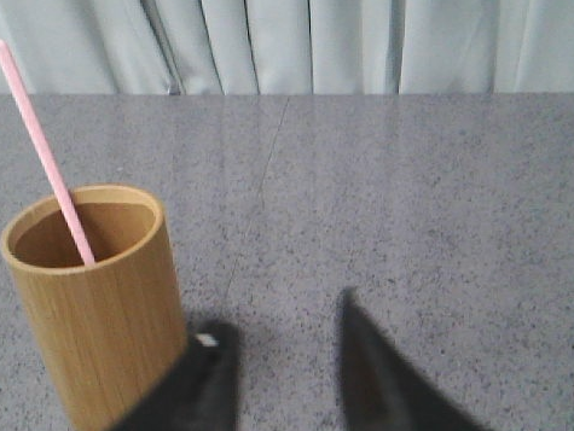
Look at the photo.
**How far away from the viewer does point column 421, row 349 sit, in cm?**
The camera is 39.8 cm from point column 421, row 349.

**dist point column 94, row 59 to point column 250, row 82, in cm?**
It comes to 20.8 cm.

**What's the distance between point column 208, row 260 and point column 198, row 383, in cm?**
About 40.3 cm apart.

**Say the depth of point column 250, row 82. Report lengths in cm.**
I'd say 76.2 cm.

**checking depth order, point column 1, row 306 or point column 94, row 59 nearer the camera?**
That's point column 1, row 306.

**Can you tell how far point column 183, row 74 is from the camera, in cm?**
It's 76.7 cm away.

